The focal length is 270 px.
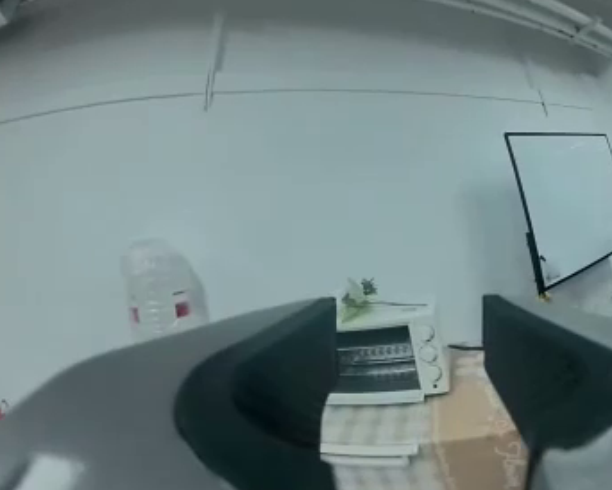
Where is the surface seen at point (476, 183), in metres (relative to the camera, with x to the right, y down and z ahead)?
(1.016, -0.339, 1.375)

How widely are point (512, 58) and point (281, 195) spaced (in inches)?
87.94

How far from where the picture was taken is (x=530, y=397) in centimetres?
6.0

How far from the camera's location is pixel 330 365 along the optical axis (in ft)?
0.320

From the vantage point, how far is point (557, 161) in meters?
1.065

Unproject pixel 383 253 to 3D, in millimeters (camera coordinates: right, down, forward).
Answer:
(386, 51, 1361)

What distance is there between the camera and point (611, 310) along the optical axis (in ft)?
4.325

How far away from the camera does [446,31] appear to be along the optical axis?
144.5 centimetres

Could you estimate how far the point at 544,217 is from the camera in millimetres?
1054

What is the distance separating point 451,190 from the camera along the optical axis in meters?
1.376

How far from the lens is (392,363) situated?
982mm

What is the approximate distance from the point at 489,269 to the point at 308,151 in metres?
1.237

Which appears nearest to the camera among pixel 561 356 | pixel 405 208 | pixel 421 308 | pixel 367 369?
pixel 561 356

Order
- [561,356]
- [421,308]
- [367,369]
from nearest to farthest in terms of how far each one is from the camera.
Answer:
[561,356], [421,308], [367,369]

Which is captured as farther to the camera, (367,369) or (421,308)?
(367,369)

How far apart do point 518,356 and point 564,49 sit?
3.608 m

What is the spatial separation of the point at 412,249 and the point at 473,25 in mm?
2026

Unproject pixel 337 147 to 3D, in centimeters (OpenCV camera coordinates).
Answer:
(14.8, -51.3, 138.5)

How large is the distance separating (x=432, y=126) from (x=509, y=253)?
0.949 metres

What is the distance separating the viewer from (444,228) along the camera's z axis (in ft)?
4.482

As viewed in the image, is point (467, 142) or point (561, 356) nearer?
point (561, 356)

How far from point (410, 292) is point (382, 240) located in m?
0.310
